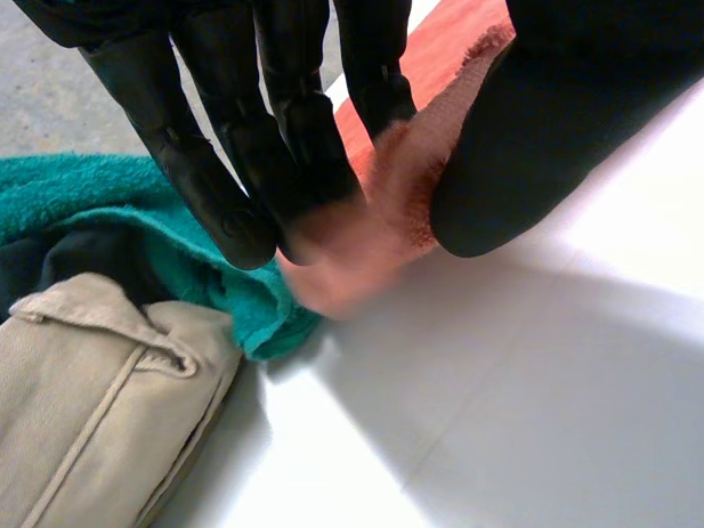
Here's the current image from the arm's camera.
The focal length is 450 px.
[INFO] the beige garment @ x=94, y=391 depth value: 13.3 cm.
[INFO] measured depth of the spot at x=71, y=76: 52.0 cm.
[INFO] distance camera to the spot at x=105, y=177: 20.8 cm.
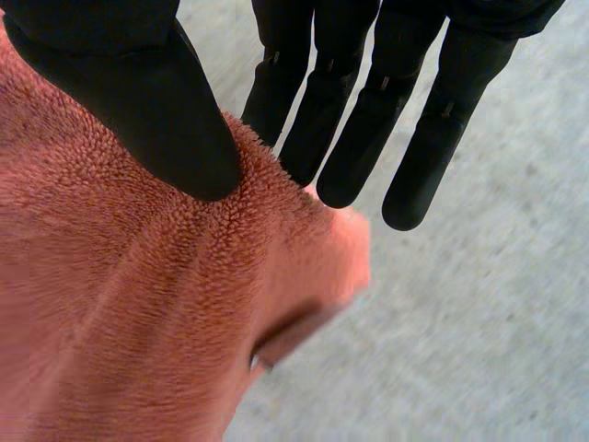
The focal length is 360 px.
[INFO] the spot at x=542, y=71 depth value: 43.2 cm.
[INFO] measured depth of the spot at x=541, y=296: 42.3 cm.
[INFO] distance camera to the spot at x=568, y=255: 41.6 cm.
